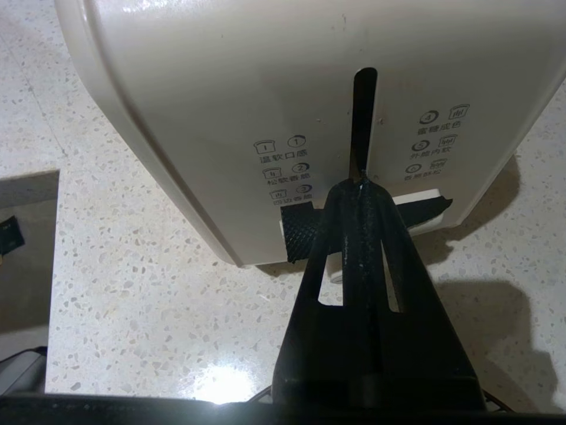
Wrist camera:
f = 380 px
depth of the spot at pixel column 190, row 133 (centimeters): 9.2
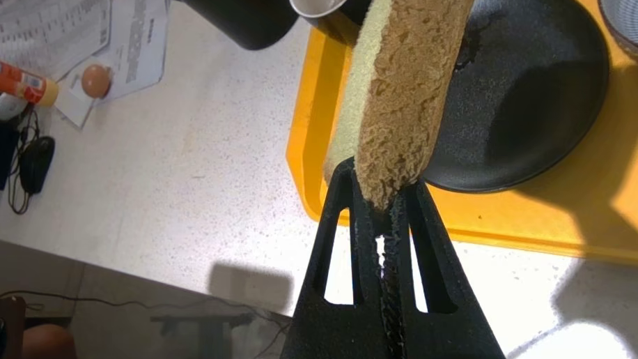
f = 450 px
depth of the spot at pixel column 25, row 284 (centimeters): 204.1
